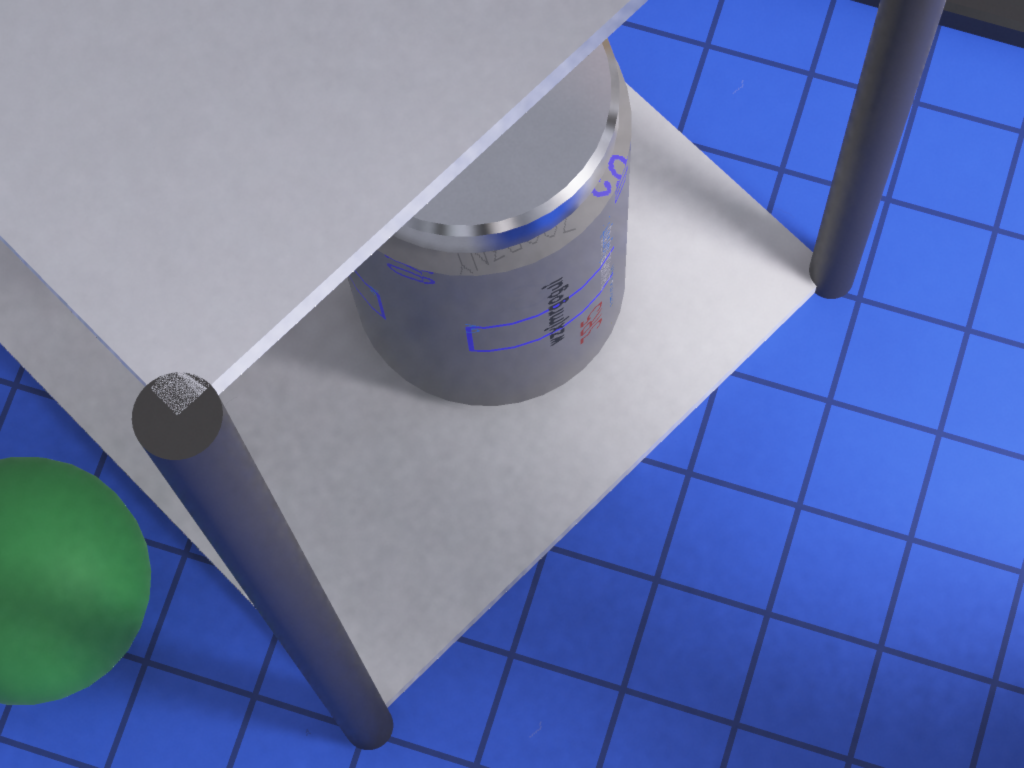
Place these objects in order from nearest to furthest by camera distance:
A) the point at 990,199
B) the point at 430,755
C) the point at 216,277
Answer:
1. the point at 216,277
2. the point at 430,755
3. the point at 990,199

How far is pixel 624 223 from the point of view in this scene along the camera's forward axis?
0.591 m

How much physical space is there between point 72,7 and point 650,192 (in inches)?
12.98

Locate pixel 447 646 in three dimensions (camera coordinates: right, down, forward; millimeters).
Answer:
(-18, 73, 636)

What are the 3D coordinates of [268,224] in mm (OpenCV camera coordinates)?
(-37, -24, 348)

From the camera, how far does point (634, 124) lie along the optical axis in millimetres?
678

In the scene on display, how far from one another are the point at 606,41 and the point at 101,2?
0.200m

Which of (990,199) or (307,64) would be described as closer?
(307,64)

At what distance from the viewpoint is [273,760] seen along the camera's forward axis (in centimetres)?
63.2

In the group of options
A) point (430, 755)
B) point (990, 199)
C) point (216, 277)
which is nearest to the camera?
point (216, 277)

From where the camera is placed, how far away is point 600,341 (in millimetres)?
643

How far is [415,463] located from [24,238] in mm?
307

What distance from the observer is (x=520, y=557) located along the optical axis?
2.100 feet

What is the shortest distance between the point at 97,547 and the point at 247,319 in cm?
26.3

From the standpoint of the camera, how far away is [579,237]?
547 millimetres

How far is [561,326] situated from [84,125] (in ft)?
0.847

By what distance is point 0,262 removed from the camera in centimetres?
67.1

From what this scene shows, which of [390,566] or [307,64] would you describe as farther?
[390,566]

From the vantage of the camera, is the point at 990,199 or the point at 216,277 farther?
the point at 990,199

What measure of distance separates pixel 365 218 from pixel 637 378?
31.3 cm

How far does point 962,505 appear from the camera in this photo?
0.646m

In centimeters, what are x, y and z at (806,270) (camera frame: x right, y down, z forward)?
(8.5, -3.3, 66.2)

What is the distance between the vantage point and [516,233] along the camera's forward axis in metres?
0.530
